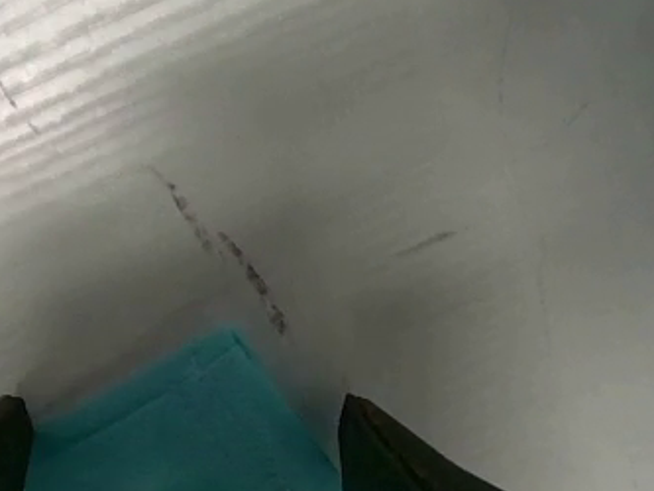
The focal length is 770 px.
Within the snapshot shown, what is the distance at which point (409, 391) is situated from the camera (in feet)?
0.51

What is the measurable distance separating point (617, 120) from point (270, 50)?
0.07 m

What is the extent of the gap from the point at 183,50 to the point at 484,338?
0.257 ft

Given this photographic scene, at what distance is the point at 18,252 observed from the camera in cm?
13.5

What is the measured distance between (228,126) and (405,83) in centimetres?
3.2

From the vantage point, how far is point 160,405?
0.476 ft

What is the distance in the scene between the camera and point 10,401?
134mm

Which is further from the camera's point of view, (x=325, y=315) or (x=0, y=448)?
(x=325, y=315)

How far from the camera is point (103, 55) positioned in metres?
0.13

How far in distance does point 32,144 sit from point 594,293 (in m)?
0.11

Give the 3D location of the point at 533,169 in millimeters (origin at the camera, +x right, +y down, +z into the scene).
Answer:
(37, -13, 150)

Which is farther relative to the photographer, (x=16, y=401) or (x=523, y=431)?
(x=523, y=431)

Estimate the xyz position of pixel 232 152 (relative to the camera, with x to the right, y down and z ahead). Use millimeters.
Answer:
(-17, -16, 139)

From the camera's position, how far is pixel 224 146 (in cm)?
13.8

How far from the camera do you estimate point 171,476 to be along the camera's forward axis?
0.486 feet

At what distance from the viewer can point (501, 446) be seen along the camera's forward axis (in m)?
0.16

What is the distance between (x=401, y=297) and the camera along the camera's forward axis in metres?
0.15

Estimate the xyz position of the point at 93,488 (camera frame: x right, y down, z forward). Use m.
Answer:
(-0.046, 0.048, 0.145)

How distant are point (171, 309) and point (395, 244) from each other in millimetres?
44

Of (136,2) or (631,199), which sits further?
(631,199)

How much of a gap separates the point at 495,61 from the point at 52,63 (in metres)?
0.08
